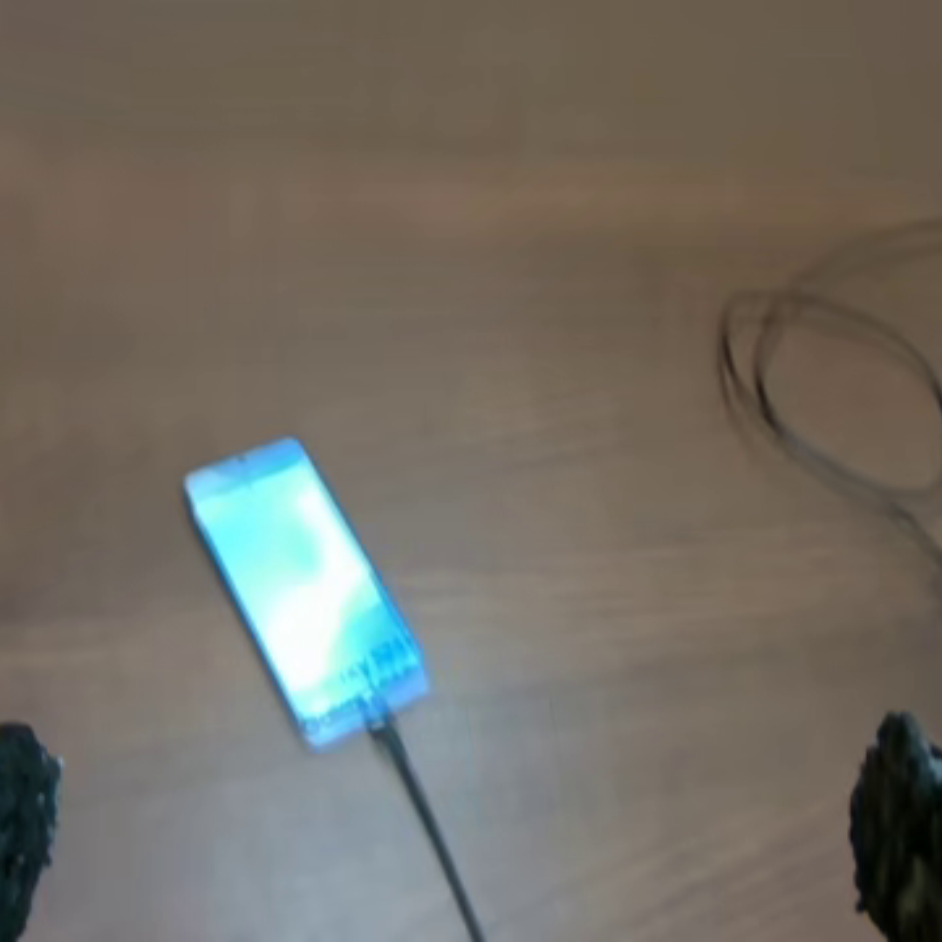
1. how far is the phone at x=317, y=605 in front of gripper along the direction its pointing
0.313 meters
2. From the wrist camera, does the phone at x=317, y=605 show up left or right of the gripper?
left
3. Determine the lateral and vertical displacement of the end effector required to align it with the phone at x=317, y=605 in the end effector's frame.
0.082 meters to the left; 0.197 meters down
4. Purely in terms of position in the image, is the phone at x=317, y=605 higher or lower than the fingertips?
higher
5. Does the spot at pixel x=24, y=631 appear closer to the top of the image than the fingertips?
yes
